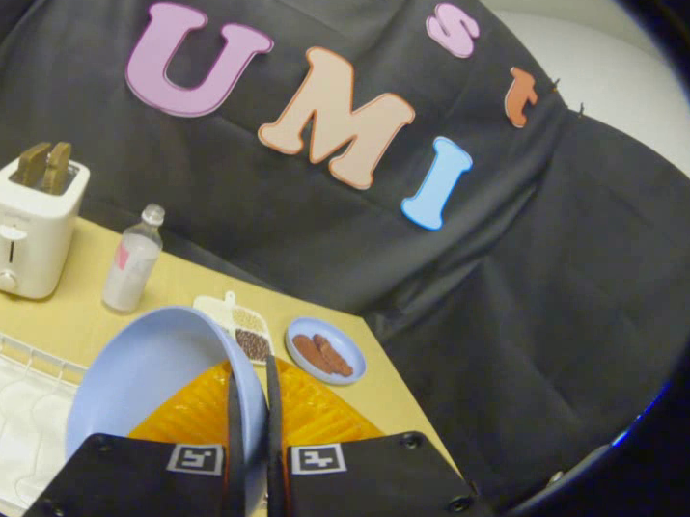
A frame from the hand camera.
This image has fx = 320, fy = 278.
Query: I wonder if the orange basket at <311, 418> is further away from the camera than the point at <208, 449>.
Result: yes
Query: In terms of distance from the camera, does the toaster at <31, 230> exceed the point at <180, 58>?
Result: no
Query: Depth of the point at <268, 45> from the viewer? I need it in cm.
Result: ~55.2 cm
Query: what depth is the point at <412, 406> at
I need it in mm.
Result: ~643 mm
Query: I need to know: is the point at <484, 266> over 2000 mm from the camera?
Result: no
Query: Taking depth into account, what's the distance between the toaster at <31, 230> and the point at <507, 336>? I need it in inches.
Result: ~48.8 in
